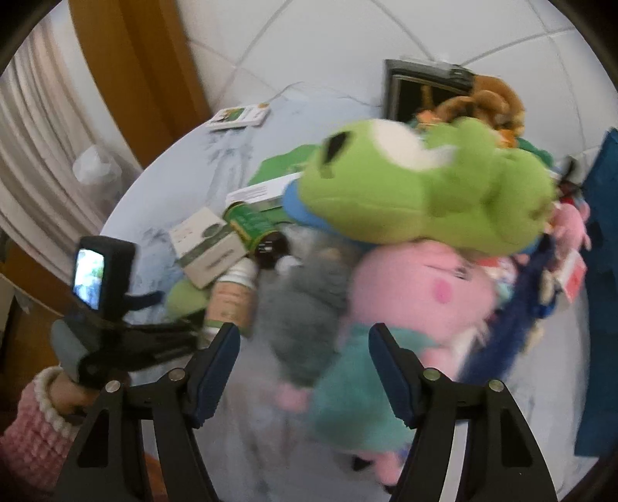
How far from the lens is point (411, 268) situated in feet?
0.491

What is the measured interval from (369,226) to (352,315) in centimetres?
6.7

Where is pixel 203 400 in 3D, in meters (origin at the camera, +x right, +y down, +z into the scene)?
(-0.034, 0.046, 0.065)

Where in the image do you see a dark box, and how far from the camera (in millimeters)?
[425, 89], 291 millimeters

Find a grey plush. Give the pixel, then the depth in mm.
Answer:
(305, 309), 189 mm

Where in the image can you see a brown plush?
[487, 100]

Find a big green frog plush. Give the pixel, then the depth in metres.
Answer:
(425, 193), 0.126 metres

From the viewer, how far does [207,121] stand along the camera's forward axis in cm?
60.7

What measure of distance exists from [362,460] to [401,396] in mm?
195

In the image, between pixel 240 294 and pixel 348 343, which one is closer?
pixel 348 343

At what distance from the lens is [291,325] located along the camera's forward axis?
0.187 m

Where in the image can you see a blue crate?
(603, 270)

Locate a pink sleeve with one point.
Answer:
[35, 421]

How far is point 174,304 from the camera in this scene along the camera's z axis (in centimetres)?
25.9

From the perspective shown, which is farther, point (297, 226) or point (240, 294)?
point (297, 226)

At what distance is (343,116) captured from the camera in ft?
1.692

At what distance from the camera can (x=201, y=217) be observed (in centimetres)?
31.9

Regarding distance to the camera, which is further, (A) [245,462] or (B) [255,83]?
(B) [255,83]

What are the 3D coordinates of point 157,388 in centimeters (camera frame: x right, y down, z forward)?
(-5.2, 4.4, 6.3)

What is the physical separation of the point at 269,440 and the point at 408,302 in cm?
20.8

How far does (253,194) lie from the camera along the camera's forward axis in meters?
0.346

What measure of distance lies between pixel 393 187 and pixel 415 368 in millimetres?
100

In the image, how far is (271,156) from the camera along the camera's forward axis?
0.443m
